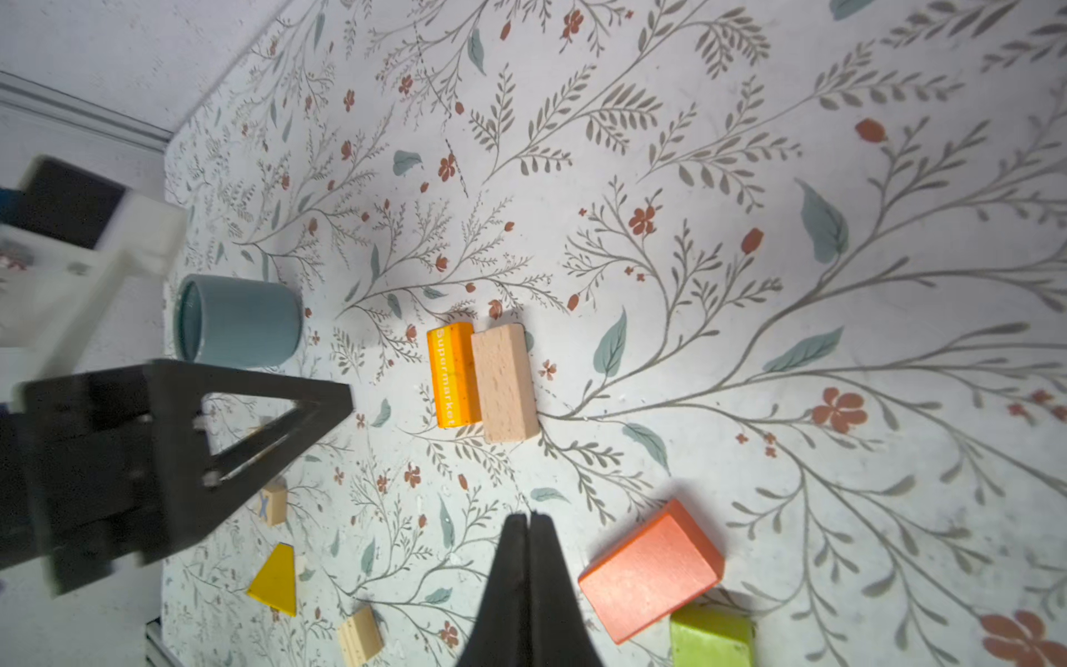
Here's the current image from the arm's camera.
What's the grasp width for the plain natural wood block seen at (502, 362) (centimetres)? 3 cm.
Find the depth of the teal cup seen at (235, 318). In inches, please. 12 in.
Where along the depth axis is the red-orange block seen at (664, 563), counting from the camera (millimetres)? 159 mm.
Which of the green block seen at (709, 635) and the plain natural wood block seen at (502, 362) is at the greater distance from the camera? The plain natural wood block.
